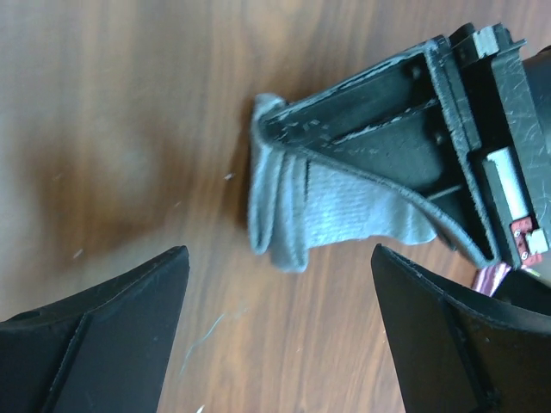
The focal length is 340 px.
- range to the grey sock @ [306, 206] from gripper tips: 6 cm
